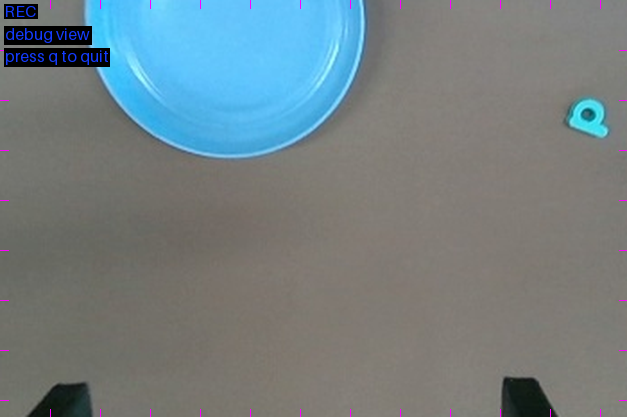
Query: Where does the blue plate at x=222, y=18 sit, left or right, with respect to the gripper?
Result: left
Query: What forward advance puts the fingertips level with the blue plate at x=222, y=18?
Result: around 35.7cm
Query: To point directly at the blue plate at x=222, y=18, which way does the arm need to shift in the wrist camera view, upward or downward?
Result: up
